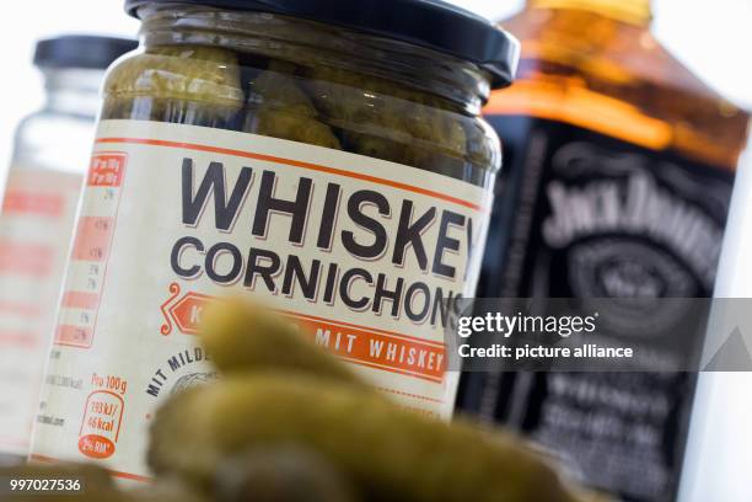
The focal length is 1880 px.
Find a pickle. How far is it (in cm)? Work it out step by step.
Location: (263, 343)
Endpoints: (203, 321), (369, 389)
Size in pixels = √((369 - 203)² + (389 - 321)²) = 179 px
Actual size ≈ 2.8 cm
Distance = focal length · actual size / size in pixels = 1880 · 2.8 / 179 = 29.4 cm
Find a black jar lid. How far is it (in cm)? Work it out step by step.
Location: (81, 51)
Endpoints: (35, 54), (137, 46)
Size in pixels = √((137 - 35)² + (54 - 46)²) = 102 px
Actual size ≈ 3.2 cm
Distance = focal length · actual size / size in pixels = 1880 · 3.2 / 102 = 59.0 cm
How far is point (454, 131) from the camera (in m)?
0.451
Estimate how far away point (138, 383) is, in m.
0.428
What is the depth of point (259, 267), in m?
0.425
